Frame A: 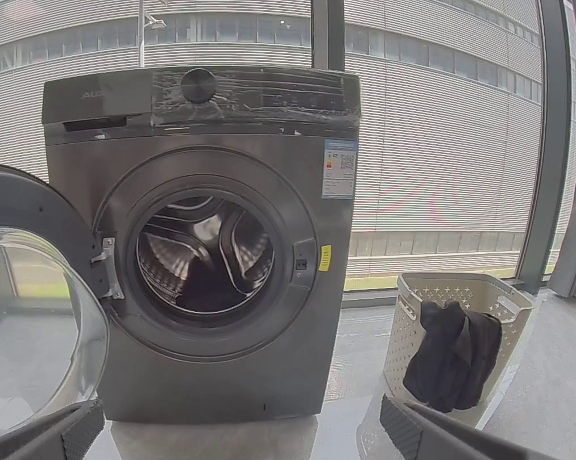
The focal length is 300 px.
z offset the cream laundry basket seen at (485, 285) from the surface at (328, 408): 13.9cm.
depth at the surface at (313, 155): 53.6cm.
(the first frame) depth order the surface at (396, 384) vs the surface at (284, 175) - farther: The surface at (396, 384).
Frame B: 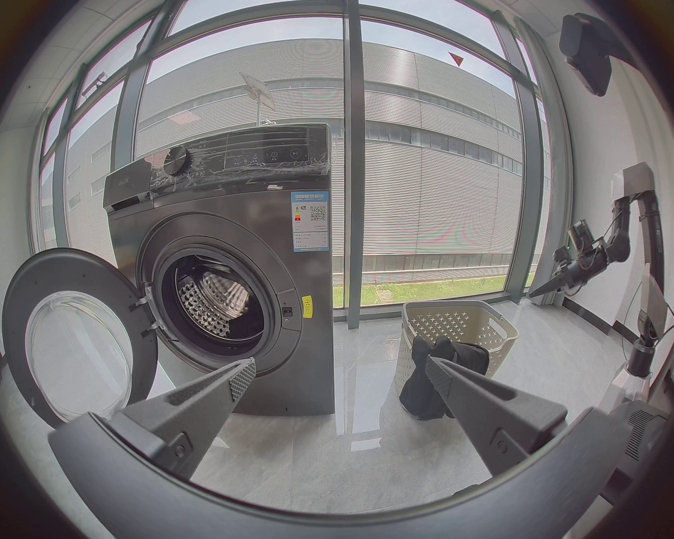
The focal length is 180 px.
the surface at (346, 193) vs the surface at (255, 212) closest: The surface at (255, 212).
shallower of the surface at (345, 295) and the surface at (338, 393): The surface at (338, 393).
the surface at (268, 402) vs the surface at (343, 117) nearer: The surface at (268, 402).
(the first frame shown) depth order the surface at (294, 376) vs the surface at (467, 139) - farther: The surface at (467, 139).
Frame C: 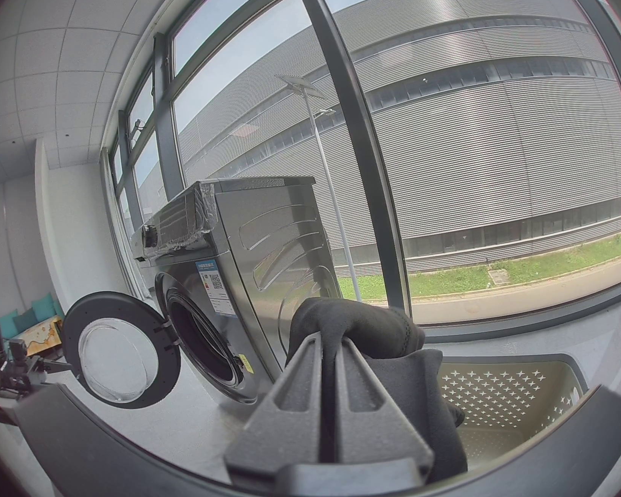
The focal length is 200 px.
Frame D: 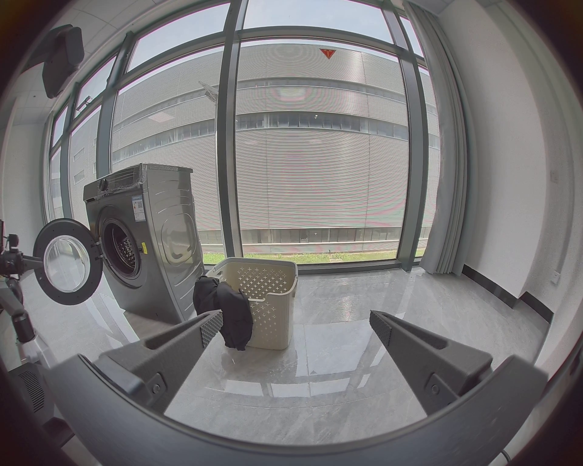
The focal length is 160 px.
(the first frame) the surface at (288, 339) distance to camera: 63.1cm.
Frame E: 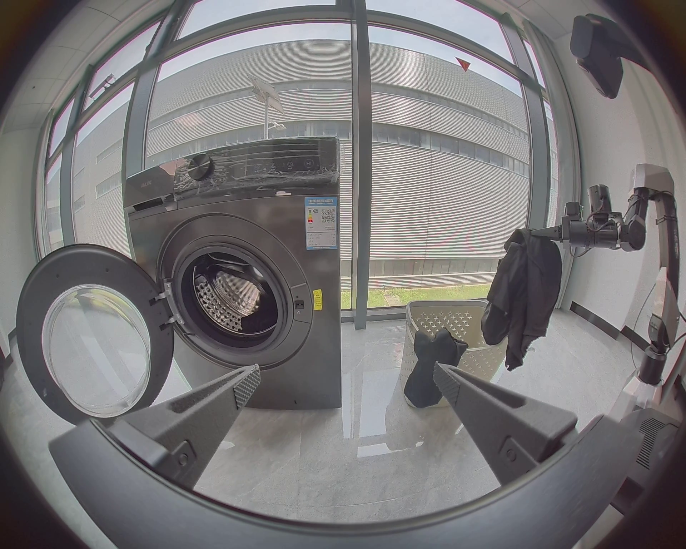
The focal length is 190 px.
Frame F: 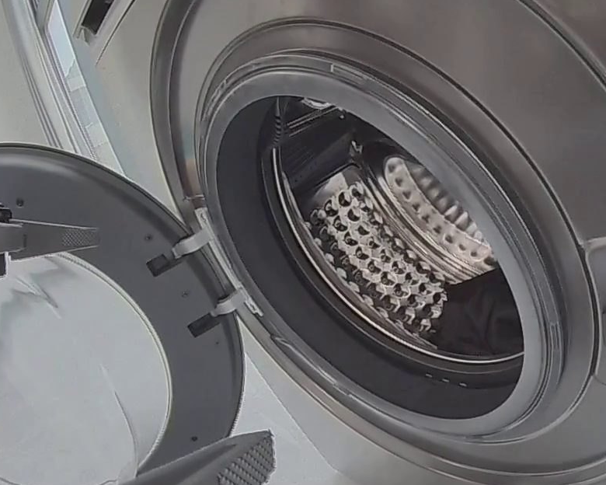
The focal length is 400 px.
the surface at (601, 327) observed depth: 14.9cm.
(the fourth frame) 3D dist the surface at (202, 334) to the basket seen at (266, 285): 74.5cm.
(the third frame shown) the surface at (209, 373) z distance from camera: 57.7cm.
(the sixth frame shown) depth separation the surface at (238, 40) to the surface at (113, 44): 12.9cm.
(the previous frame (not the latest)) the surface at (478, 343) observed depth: 66.4cm.
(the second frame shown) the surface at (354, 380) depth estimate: 69.9cm.
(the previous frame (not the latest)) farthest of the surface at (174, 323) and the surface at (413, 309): The surface at (413, 309).
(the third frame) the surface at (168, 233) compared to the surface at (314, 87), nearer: The surface at (168, 233).
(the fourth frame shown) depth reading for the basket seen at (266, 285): 78.4cm.
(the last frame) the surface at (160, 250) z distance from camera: 40.9cm.
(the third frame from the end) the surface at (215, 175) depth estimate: 105.6cm.
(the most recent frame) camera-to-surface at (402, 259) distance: 52.7cm.
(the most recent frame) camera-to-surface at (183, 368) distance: 44.1cm.
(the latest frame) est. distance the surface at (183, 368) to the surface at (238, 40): 33.5cm.
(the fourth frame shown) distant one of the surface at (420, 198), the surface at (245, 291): The surface at (420, 198).
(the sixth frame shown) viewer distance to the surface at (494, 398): 27.4cm.
